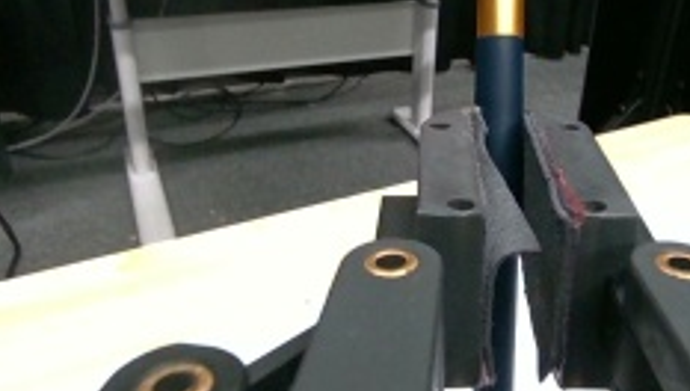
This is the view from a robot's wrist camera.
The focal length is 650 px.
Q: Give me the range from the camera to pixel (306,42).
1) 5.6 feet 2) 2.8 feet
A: 1) 5.6 feet
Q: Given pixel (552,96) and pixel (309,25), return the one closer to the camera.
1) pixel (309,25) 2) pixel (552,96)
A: 1) pixel (309,25)
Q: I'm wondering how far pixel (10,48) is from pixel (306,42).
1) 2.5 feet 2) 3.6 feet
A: 1) 2.5 feet
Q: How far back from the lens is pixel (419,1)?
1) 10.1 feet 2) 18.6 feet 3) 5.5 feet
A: 3) 5.5 feet
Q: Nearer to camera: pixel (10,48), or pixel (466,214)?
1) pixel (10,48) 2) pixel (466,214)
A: 2) pixel (466,214)
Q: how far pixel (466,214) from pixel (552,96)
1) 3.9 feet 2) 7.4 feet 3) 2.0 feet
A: 2) 7.4 feet
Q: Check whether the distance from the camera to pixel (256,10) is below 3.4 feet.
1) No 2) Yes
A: 1) No
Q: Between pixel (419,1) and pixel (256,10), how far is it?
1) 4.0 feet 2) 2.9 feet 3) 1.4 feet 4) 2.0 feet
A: 3) 1.4 feet
